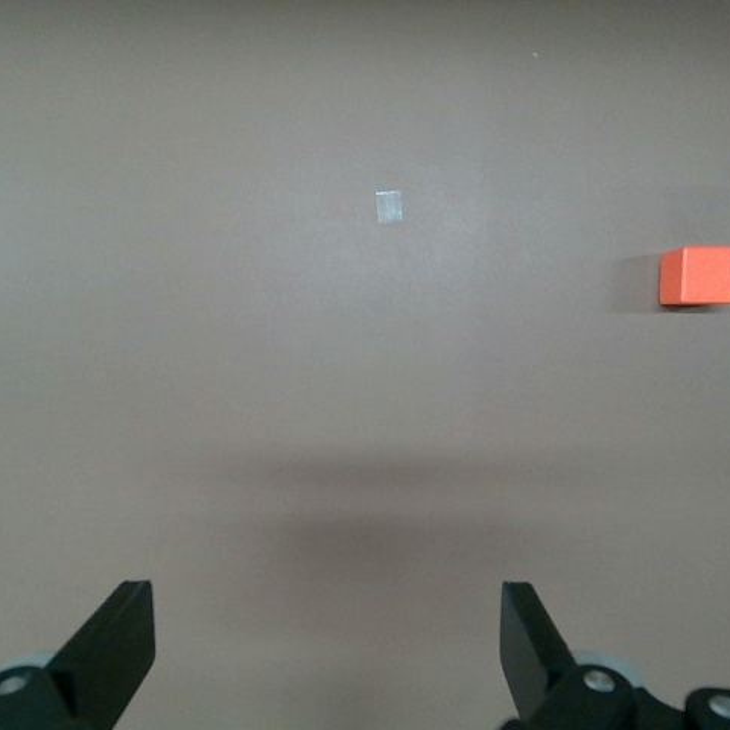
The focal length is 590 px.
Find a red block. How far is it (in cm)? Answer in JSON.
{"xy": [698, 274], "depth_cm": 52.1}
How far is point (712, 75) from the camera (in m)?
0.546
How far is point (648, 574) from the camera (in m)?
0.588
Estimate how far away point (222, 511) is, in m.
0.613
